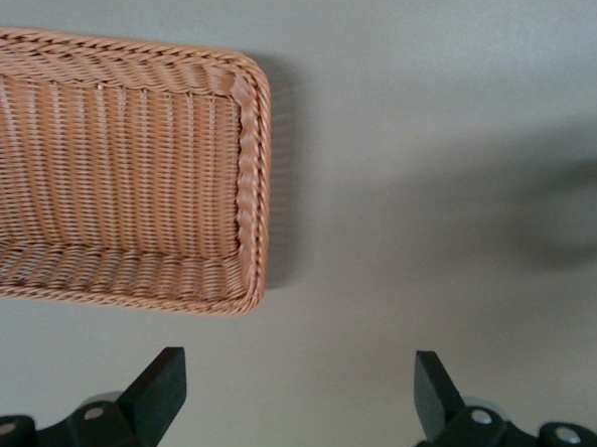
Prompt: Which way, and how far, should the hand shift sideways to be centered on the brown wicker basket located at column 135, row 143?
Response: Left by 182mm.

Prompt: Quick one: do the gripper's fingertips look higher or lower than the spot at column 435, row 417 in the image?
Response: Higher.

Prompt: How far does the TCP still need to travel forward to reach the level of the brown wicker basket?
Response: Approx. 238mm.

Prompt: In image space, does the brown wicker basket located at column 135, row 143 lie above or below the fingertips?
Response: Above.

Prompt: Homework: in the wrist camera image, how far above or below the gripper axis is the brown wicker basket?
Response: Up by 123mm.

